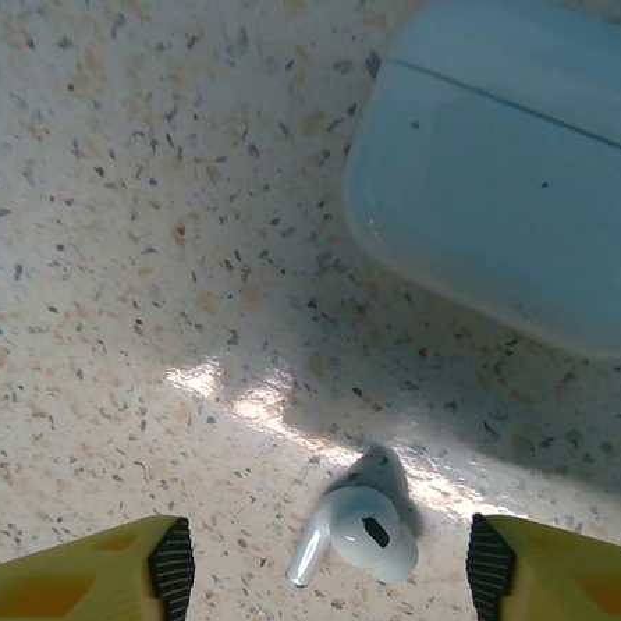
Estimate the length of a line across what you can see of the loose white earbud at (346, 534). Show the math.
True size: about 2.4 cm
Edges: (304, 536), (412, 533)
Size in pixels = sqrt((412 - 304)^2 + (536 - 533)^2) = 108 px
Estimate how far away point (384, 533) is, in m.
0.11
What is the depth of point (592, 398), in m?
0.10
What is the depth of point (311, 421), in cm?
11.9
